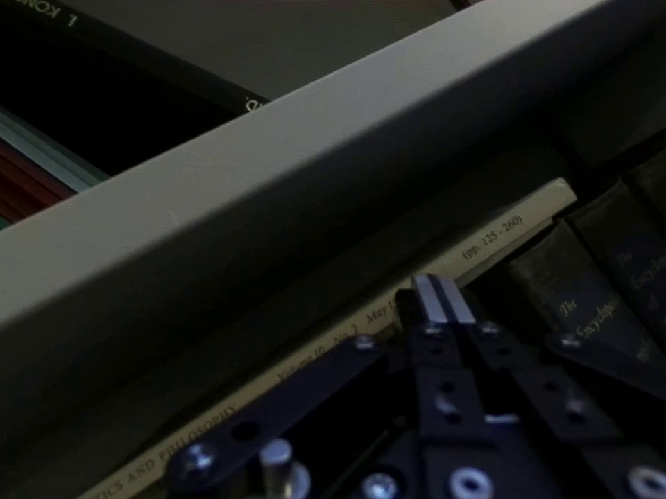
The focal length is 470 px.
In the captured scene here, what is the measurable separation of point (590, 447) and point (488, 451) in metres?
0.02

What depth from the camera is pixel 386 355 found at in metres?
0.12

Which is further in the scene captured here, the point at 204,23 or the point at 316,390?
the point at 204,23

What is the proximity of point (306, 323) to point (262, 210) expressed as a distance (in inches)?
11.37

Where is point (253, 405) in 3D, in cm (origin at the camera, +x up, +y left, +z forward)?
(-3.2, 1.6, 9.8)

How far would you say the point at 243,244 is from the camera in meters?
0.19

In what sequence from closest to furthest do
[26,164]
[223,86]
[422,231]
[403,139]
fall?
[403,139] → [223,86] → [26,164] → [422,231]

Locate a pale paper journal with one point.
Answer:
(319, 353)

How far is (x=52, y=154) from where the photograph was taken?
10.27 inches

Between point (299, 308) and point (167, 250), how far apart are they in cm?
30.4

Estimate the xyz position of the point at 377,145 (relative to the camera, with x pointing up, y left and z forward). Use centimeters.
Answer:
(3.9, -1.7, 18.0)

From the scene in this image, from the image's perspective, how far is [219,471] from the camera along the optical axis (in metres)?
0.08

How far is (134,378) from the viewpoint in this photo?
1.270ft

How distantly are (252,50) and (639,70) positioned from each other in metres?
0.36

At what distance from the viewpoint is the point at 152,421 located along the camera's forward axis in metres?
0.40

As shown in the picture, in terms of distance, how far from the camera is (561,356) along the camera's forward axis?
0.372ft

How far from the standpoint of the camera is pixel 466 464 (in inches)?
2.89

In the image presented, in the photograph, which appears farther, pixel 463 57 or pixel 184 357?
pixel 184 357
